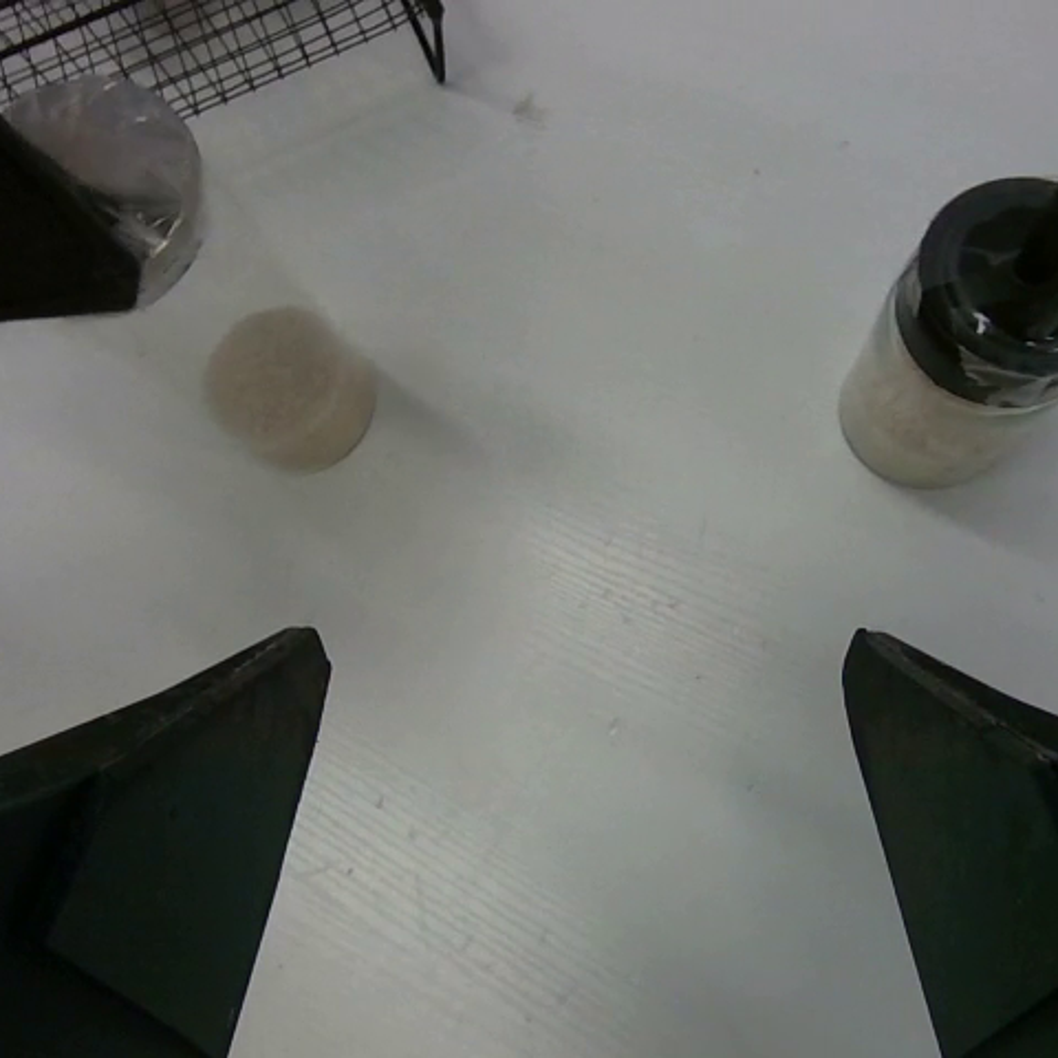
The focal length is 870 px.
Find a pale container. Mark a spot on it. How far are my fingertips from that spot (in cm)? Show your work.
Where the fingertips would meet: at (578, 647), depth ≈ 14.9 cm
Pale container: at (292, 386), depth ≈ 31.5 cm
Forward = object depth - fingertip depth = 31.5 - 14.9 = 16.6 cm
Right of the fingertips ≈ -10.4 cm
Down from the fingertips ≈ -7.1 cm
Straight-line distance = sqrt(forward^2 + right^2 + down^2) = sqrt(16.6^2 + (-10.4)^2 + (-7.1)^2) = 20.8 cm
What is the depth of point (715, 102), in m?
0.383
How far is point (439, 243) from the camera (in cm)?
38.0
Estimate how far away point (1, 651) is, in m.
0.355
